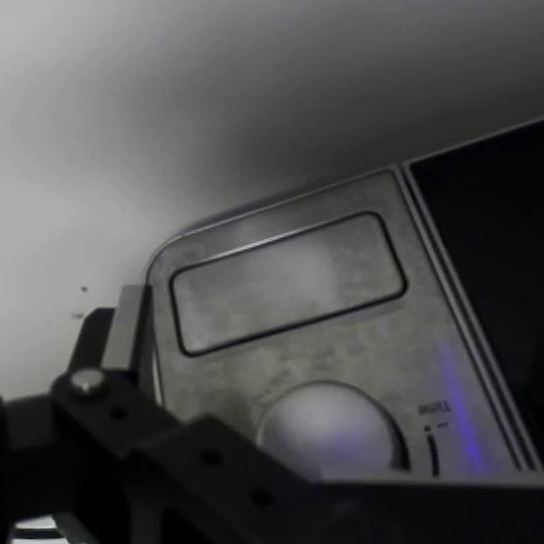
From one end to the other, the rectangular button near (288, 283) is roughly 5.9 cm.
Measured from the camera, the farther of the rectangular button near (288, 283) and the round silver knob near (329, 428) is the rectangular button.
